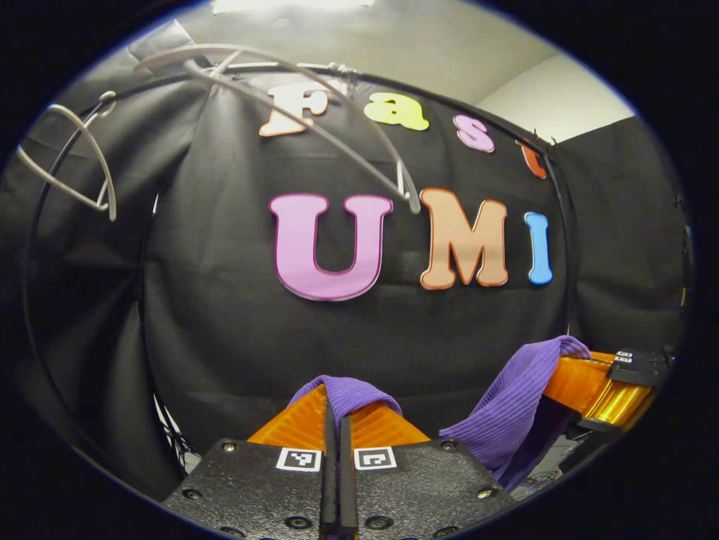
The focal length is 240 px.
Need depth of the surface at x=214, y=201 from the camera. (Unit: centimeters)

49.6 centimeters.

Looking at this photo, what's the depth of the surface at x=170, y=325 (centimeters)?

42.1 centimeters.

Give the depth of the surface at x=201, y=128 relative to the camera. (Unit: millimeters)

490 millimeters.

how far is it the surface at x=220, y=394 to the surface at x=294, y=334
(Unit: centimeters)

27.3 centimeters.

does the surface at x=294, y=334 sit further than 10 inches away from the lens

Yes.

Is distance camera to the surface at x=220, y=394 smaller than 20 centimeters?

No.

